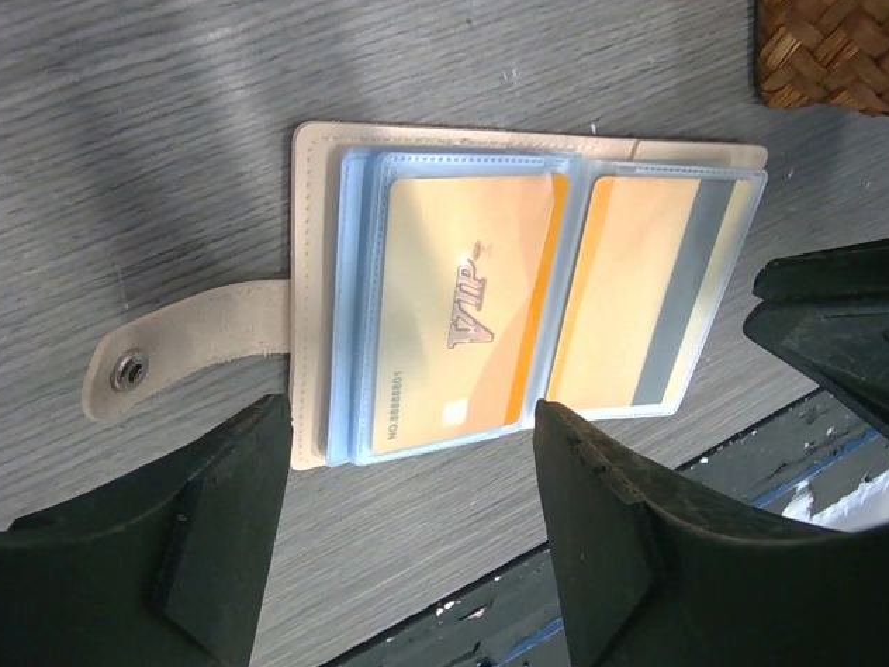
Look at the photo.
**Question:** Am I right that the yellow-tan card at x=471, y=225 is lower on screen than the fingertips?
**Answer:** Nope.

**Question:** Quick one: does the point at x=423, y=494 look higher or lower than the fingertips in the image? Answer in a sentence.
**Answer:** In the image, the point at x=423, y=494 appears lower than the fingertips.

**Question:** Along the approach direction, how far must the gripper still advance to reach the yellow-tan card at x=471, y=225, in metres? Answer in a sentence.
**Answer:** Along where the gripper points, the separation between its tips and the yellow-tan card at x=471, y=225 is 0.045 metres.

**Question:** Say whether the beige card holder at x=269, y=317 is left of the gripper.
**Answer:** yep

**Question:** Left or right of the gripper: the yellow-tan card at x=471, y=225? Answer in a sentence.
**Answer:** The side of the gripper that the yellow-tan card at x=471, y=225 is on is the right.

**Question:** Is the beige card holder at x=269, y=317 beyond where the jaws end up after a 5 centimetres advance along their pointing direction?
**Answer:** nope

